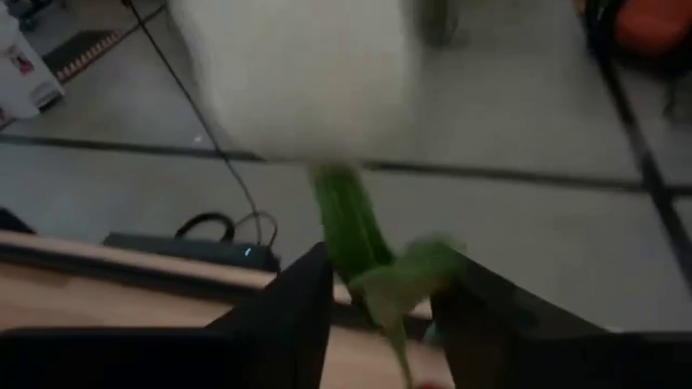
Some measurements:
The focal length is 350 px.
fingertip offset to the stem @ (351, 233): Left 0.4in / up 0.7in / back 0.8in.
